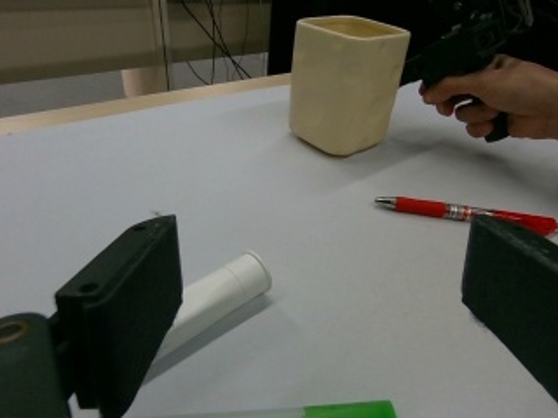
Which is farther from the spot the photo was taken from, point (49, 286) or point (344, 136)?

point (344, 136)

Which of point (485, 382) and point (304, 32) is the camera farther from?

point (304, 32)

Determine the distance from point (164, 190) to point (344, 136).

roughly 16.9 centimeters

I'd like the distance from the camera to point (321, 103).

roughly 35.1 centimeters

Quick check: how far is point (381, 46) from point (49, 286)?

roughly 29.8 centimeters

